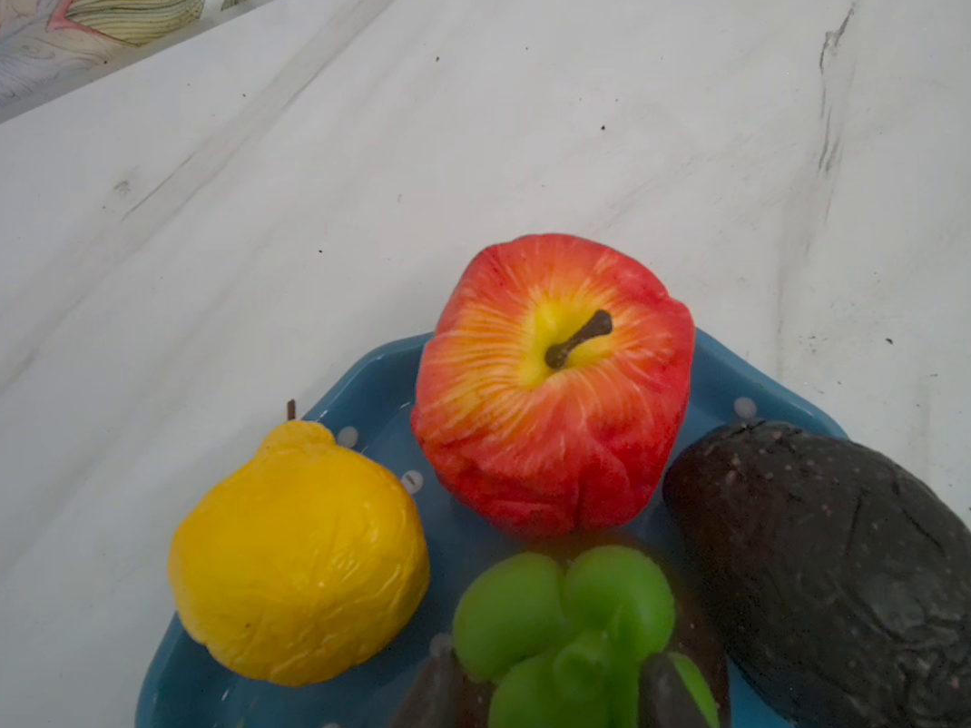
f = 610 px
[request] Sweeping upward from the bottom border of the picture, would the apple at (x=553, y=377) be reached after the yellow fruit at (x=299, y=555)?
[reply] yes
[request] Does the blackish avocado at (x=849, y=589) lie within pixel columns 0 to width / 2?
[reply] no
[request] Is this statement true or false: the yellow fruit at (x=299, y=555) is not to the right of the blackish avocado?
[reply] true
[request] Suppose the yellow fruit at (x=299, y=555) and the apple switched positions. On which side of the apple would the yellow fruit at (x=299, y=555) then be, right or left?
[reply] right
